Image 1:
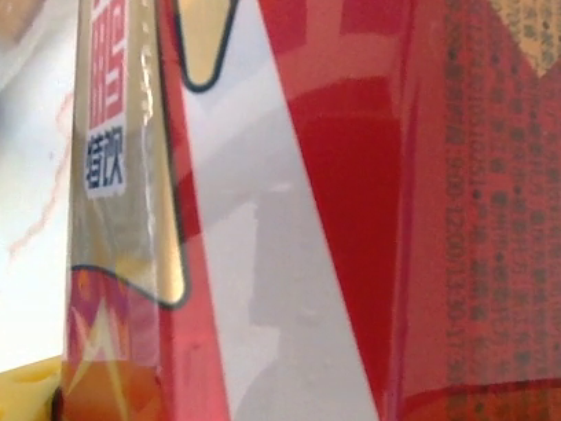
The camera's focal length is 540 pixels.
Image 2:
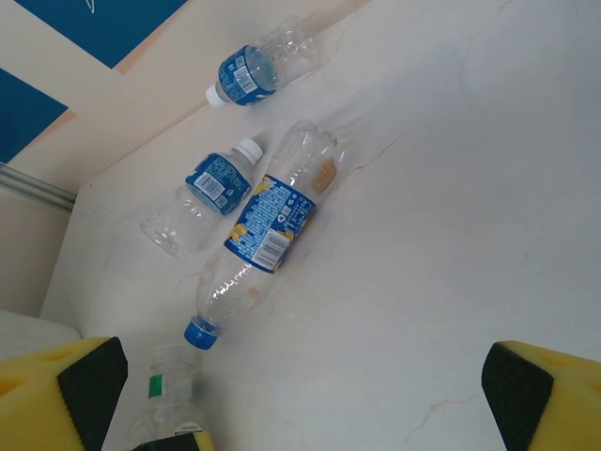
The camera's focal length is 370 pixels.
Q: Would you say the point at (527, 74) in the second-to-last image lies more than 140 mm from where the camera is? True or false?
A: False
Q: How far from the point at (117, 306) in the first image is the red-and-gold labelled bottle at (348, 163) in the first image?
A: Looks like 31 mm.
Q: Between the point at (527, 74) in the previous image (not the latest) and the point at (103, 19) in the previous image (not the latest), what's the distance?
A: Around 52 mm.
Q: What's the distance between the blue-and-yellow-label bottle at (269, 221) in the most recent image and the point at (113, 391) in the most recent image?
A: 238 mm or so.
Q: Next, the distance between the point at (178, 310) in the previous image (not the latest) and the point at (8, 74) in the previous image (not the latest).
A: Roughly 113 mm in a straight line.
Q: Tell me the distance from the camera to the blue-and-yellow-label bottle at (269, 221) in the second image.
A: Somewhere near 323 mm.
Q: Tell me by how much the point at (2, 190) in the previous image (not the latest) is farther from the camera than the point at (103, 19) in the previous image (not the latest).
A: Looks like 73 mm.
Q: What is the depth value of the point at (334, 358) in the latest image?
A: Close to 295 mm.
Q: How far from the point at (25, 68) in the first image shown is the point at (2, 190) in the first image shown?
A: 31 mm or so.
